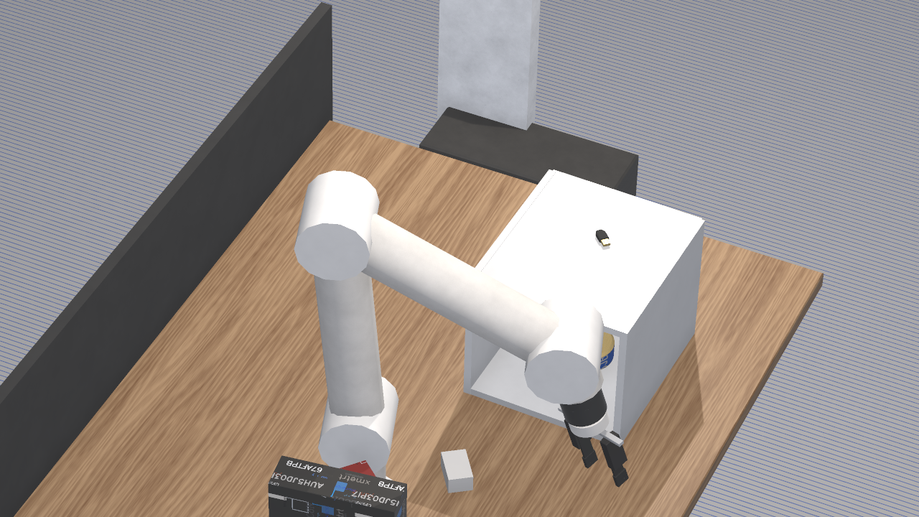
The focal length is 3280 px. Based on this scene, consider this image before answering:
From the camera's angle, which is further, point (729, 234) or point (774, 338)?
point (729, 234)

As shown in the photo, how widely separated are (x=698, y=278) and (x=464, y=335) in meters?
0.385

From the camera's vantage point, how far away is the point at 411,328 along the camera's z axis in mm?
5249

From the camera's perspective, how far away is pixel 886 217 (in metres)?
6.920

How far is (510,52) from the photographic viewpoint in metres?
6.045

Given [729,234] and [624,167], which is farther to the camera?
[729,234]

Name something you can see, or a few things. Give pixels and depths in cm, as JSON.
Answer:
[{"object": "plug", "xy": [602, 238], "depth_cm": 504.9}]

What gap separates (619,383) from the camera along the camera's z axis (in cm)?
497.0

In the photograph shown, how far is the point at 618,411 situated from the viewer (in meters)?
5.007

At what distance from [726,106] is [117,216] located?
136.2cm

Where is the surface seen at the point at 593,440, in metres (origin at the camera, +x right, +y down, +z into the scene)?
(0.207, 0.281, 5.064)

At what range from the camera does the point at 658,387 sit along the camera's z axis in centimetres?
515.6

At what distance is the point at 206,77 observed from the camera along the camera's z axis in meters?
7.233

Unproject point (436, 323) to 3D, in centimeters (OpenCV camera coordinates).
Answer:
(-3.6, 10.4, 525.9)

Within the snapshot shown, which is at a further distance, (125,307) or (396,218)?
(396,218)

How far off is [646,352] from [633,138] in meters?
2.116

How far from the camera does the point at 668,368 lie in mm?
5172

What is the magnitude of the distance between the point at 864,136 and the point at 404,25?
3.509ft
